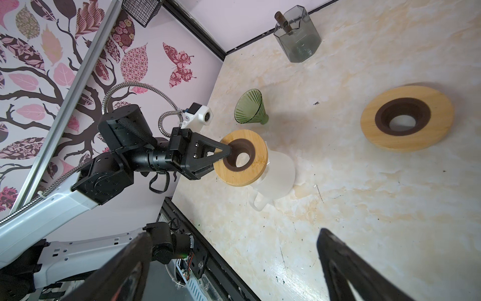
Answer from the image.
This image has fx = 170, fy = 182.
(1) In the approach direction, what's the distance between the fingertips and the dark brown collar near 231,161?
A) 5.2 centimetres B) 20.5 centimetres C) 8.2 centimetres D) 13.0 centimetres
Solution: B) 20.5 centimetres
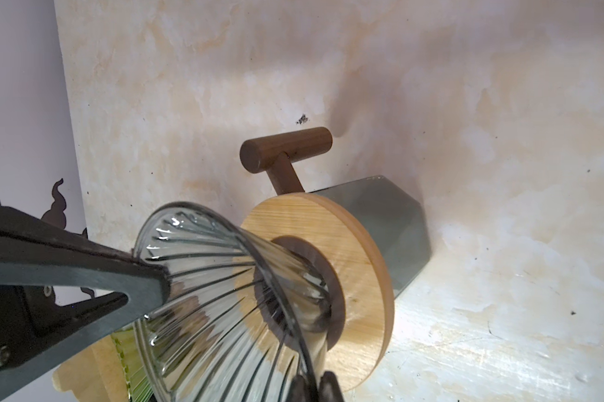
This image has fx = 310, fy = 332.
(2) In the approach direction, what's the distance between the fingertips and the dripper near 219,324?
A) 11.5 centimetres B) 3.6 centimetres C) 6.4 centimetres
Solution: C) 6.4 centimetres
